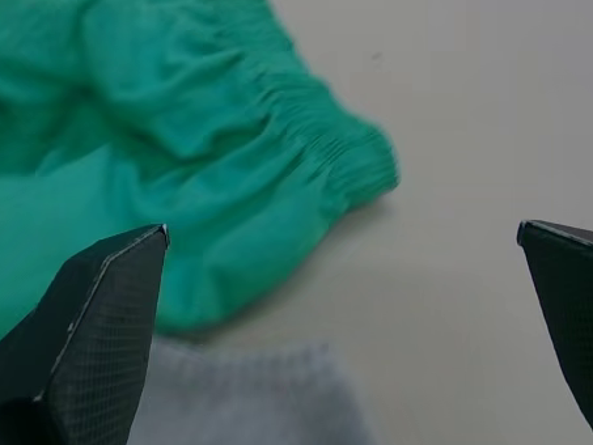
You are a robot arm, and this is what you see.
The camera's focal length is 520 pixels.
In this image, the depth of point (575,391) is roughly 85 mm.
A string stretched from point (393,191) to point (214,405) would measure 109 mm.
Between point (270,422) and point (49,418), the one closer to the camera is point (49,418).
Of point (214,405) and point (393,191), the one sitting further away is point (393,191).
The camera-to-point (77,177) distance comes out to 202 mm.
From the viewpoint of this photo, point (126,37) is 233 mm away.
